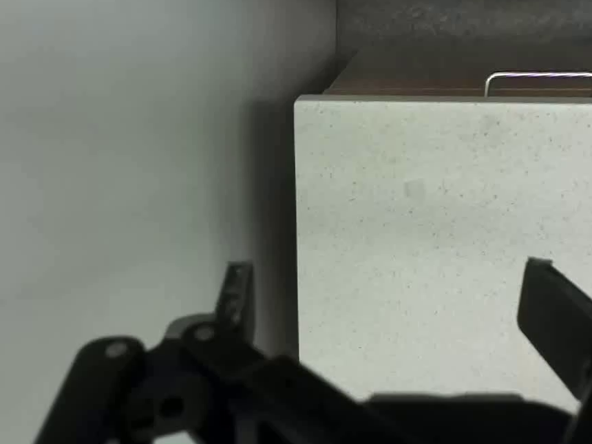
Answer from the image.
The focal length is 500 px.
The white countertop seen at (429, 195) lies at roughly 0.467 m from the camera.
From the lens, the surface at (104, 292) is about 0.425 m away.
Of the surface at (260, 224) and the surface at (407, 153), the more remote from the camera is the surface at (260, 224).
